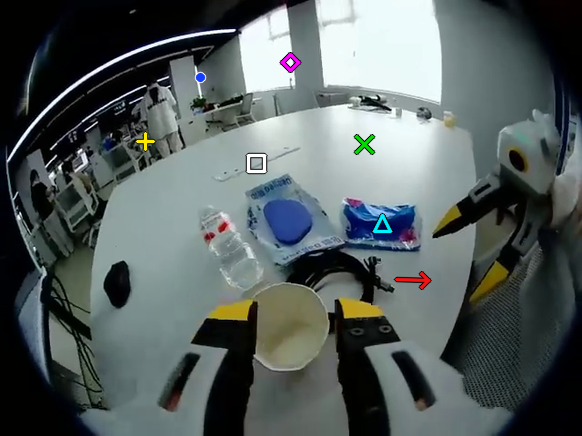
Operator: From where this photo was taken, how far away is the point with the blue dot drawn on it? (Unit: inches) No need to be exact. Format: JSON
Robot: {"answer_in": 193}
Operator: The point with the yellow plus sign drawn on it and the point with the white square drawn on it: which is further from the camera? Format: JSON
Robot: {"answer": "point with the yellow plus sign drawn on it"}
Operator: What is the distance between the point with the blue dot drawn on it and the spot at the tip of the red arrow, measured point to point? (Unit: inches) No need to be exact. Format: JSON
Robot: {"answer_in": 308}
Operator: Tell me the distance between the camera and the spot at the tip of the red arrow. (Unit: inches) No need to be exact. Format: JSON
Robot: {"answer_in": 8}
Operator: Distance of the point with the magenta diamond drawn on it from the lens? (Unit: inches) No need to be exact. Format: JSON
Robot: {"answer_in": 104}
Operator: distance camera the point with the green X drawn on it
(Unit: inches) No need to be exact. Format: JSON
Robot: {"answer_in": 25}
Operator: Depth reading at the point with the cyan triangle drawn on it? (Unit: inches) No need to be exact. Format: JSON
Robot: {"answer_in": 11}
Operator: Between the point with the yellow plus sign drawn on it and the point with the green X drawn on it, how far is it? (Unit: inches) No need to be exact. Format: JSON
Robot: {"answer_in": 123}
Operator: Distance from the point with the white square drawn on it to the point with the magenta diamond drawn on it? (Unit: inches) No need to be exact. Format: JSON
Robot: {"answer_in": 132}
